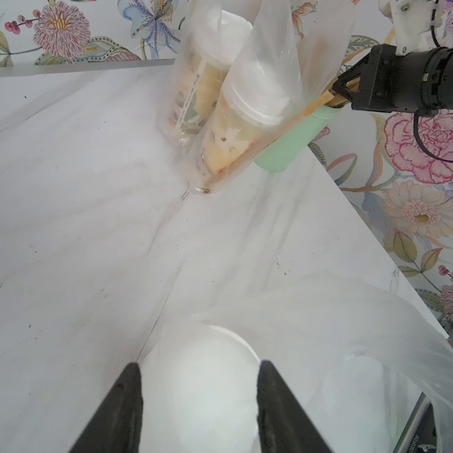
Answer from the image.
Query: How far must the end effector travel sideways and vertically to aim directly at the bagged white lid located at x=255, y=93? Answer in mm. Count right and down as positive.
Result: [58, -55]
Query: If the hand keeps moving straight where it points, how far until the fingertips are level with the bagged white lid located at x=255, y=93? Answer in mm.
Result: 271
